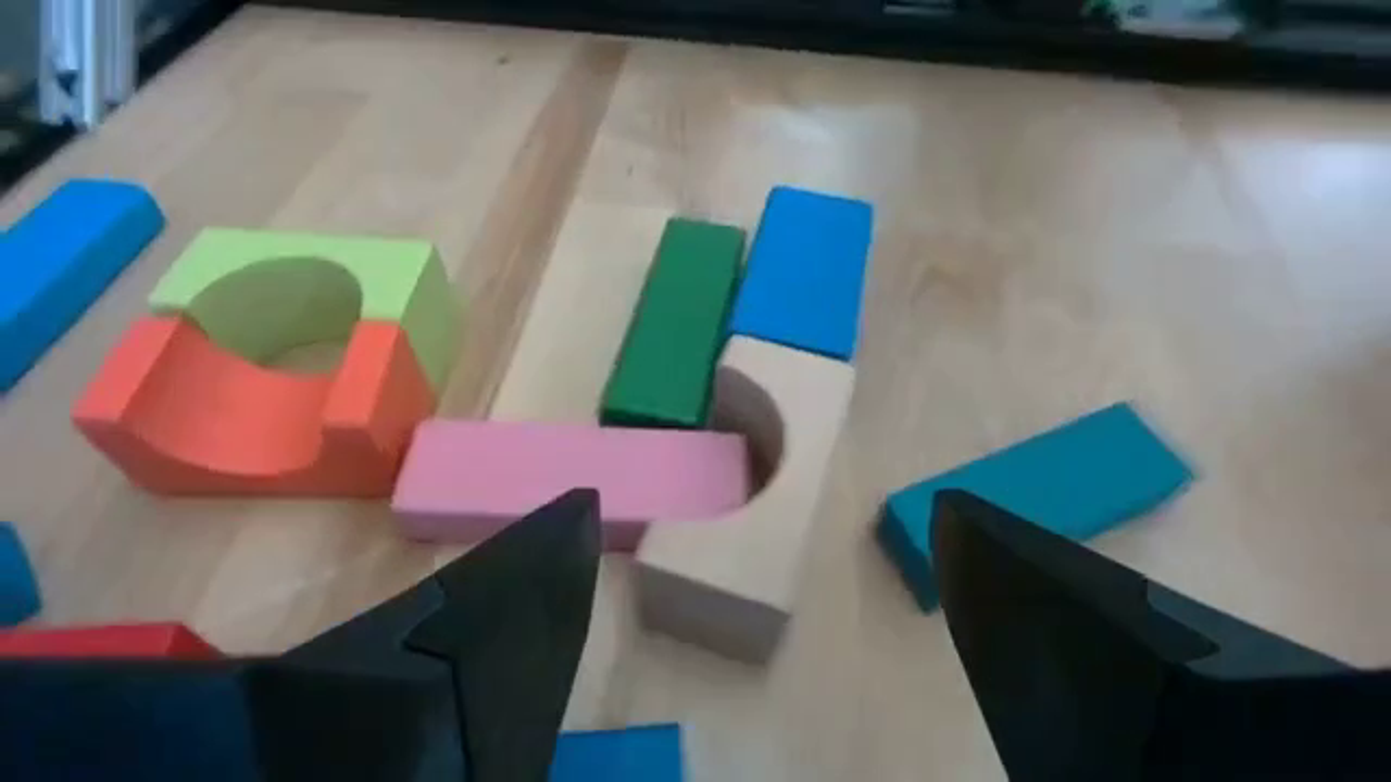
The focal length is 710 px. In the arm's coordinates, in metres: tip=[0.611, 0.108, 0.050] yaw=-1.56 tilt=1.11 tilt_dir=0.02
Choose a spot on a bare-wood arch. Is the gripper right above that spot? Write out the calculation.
Bare-wood arch: pixel (748, 522)
Going straight down, the gripper lands at: (764, 575)
Error right in the image ~ -0.003 m
Error up in the image ~ 0.010 m
Image right, in the arm's axes = (cos(yaw), sin(yaw)) = (cos(-1.56), sin(-1.56)) = (0.011, -1.000)
Image up, in the arm's axes = (-sin(yaw), cos(yaw)) = (1.000, 0.011)
Move = error right * image right + error up * image up = -0.003 * (0.011, -1.000) + 0.010 * (1.000, 0.011) = (0.010, 0.003) m
Goal = tip + move = (0.611, 0.108) + (0.010, 0.003) = (0.621, 0.111) m
Length of the move = sqrt(0.010**2 + 0.003**2) = 0.010 m
Lined up (within 0.02 m)? 0.010 < 0.02, so yes
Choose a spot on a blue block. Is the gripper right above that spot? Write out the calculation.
Blue block: pixel (805, 266)
Going straight down, the gripper lands at: (764, 575)
Error right in the image ~ 0.015 m
Error up in the image ~ 0.084 m
Image right, in the arm's axes = (cos(yaw), sin(yaw)) = (cos(-1.56), sin(-1.56)) = (0.011, -1.000)
Image up, in the arm's axes = (-sin(yaw), cos(yaw)) = (1.000, 0.011)
Move = error right * image right + error up * image up = 0.015 * (0.011, -1.000) + 0.084 * (1.000, 0.011) = (0.084, -0.014) m
Goal = tip + move = (0.611, 0.108) + (0.084, -0.014) = (0.695, 0.094) m
Length of the move = sqrt(0.084**2 + (-0.014)**2) = 0.085 m
Lined up (within 0.02 m)? 0.085 >= 0.02, so no
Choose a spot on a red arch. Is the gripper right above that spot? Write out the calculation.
Red arch: pixel (229, 413)
Going straight down, the gripper lands at: (764, 575)
Error right in the image ~ -0.120 m
Error up in the image ~ 0.043 m
Image right, in the arm's axes = (cos(yaw), sin(yaw)) = (cos(-1.56), sin(-1.56)) = (0.011, -1.000)
Image up, in the arm's axes = (-sin(yaw), cos(yaw)) = (1.000, 0.011)
Move = error right * image right + error up * image up = -0.120 * (0.011, -1.000) + 0.043 * (1.000, 0.011) = (0.042, 0.120) m
Goal = tip + move = (0.611, 0.108) + (0.042, 0.120) = (0.653, 0.228) m
Length of the move = sqrt(0.042**2 + 0.120**2) = 0.127 m
Lined up (within 0.02 m)? 0.127 >= 0.02, so no
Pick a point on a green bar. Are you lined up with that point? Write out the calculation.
Green bar: pixel (677, 322)
Going straight down, the gripper lands at: (764, 575)
Error right in the image ~ -0.018 m
Error up in the image ~ 0.075 m
Image right, in the arm's axes = (cos(yaw), sin(yaw)) = (cos(-1.56), sin(-1.56)) = (0.011, -1.000)
Image up, in the arm's axes = (-sin(yaw), cos(yaw)) = (1.000, 0.011)
Move = error right * image right + error up * image up = -0.018 * (0.011, -1.000) + 0.075 * (1.000, 0.011) = (0.075, 0.019) m
Goal = tip + move = (0.611, 0.108) + (0.075, 0.019) = (0.686, 0.127) m
Length of the move = sqrt(0.075**2 + 0.019**2) = 0.077 m
Lined up (within 0.02 m)? 0.077 >= 0.02, so no
